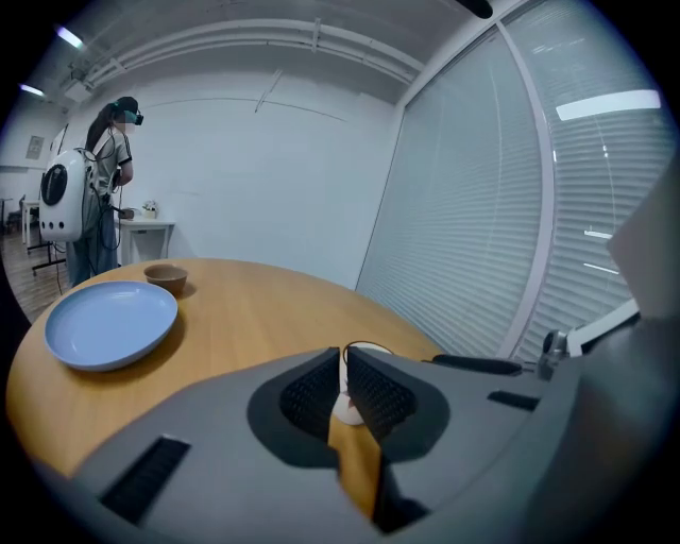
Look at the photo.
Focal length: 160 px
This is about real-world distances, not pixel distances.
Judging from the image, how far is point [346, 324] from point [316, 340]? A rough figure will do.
I'd say 0.13m.

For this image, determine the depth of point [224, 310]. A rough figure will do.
Point [224, 310] sits about 0.30m away.

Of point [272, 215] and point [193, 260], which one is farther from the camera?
I'd go with point [272, 215].

